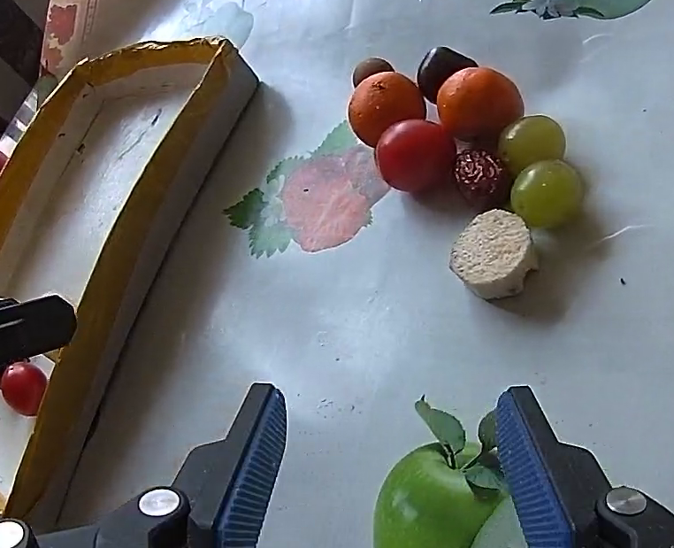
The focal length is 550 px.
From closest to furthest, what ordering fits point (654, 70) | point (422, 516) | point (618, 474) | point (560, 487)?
point (560, 487), point (618, 474), point (422, 516), point (654, 70)

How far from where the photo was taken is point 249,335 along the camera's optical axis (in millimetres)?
238

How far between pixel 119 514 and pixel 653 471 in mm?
138

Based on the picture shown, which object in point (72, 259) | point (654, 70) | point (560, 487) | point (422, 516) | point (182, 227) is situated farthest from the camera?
point (72, 259)

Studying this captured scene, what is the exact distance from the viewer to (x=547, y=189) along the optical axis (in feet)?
0.578

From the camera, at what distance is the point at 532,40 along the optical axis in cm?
23.3

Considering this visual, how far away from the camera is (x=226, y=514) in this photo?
7.8 cm

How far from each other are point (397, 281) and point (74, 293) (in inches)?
8.64

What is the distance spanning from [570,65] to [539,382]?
148 mm

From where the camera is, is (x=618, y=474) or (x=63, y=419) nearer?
(x=618, y=474)

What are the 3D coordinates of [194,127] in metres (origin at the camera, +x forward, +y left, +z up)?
(0.284, 0.079, 0.079)

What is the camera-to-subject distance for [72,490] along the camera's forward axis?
24.4 cm

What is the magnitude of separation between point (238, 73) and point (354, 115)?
0.106 meters

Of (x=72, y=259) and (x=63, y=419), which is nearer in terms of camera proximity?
(x=63, y=419)

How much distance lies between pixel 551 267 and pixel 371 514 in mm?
106

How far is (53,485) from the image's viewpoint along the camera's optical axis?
0.771 feet

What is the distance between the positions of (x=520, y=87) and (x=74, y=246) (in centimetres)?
29.5

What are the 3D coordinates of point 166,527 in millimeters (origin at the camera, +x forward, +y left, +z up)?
(73, 26, -38)

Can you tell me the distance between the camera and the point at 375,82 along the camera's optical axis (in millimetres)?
230

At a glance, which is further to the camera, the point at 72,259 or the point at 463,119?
the point at 72,259

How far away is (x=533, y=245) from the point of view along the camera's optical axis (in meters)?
0.178

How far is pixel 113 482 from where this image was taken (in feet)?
0.770

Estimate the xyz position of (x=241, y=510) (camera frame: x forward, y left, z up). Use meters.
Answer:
(0.083, 0.016, -0.039)
